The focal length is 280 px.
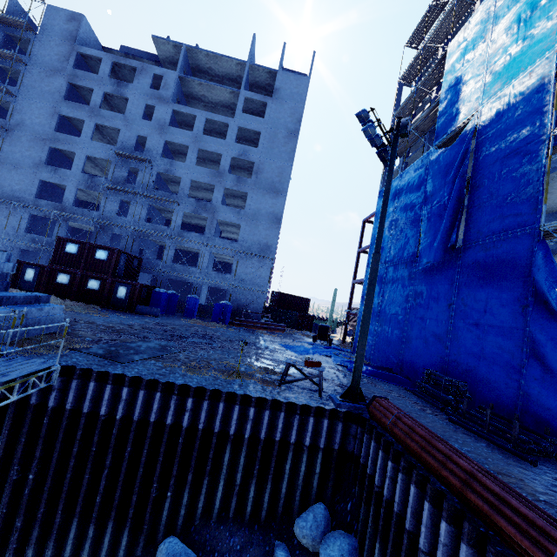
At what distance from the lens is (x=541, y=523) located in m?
4.04

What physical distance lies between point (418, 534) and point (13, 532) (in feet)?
36.2

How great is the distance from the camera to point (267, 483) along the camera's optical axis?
8.91 m

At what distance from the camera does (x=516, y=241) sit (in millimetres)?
11750

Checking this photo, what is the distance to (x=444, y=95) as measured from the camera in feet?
64.0

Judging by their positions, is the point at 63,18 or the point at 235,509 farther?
the point at 63,18

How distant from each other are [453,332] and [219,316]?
72.7 feet

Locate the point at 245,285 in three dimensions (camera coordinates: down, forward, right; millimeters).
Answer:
(773, 33000, -3867)

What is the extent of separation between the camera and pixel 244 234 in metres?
33.4

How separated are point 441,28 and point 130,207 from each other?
34.2 meters

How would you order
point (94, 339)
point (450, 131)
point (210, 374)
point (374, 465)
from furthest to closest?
point (450, 131) > point (94, 339) > point (210, 374) > point (374, 465)

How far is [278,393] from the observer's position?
396 inches

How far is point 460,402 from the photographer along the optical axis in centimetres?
1172

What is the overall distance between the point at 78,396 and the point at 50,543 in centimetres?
413

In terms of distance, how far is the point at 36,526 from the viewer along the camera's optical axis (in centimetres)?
809

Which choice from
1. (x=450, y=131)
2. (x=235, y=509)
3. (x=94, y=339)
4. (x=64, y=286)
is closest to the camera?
(x=235, y=509)

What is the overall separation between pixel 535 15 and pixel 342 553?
23.1m

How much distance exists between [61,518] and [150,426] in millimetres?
3495

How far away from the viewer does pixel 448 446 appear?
6176 mm

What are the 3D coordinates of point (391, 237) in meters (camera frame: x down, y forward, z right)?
(-3.41, 22.98, 9.30)

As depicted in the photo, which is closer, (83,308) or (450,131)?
(450,131)

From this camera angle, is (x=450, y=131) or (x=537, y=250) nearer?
(x=537, y=250)

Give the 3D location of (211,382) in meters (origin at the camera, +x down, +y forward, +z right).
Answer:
(3.67, 9.82, -2.35)
